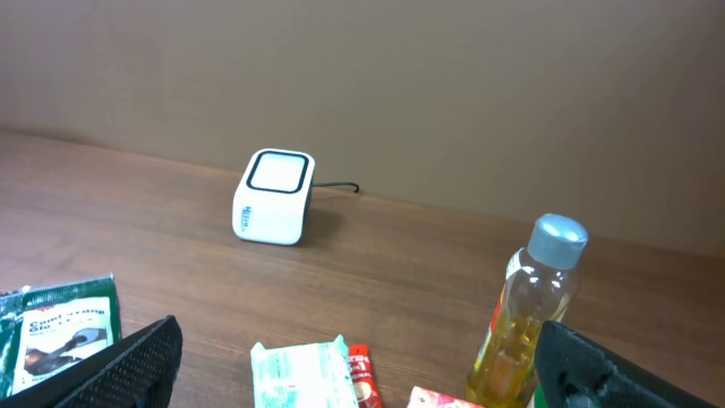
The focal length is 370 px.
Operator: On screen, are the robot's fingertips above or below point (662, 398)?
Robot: Above.
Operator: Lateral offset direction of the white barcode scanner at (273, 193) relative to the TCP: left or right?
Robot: Left.
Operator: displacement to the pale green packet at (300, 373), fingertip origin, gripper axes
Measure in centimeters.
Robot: Left: 4.3 cm, down: 15.1 cm and forward: 11.8 cm.
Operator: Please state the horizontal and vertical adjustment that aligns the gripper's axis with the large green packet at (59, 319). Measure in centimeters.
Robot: Left: 25.5 cm and down: 14.6 cm.
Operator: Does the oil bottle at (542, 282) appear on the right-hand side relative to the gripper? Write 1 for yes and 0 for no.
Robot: 1
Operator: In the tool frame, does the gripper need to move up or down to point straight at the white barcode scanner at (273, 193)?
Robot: Down.
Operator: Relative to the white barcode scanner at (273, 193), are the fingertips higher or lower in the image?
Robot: Lower.
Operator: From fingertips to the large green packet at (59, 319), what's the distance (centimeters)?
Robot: Approx. 33.7 cm.
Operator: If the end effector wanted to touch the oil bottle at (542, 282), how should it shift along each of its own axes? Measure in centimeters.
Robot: Right: 11.7 cm, down: 7.3 cm and forward: 12.2 cm.
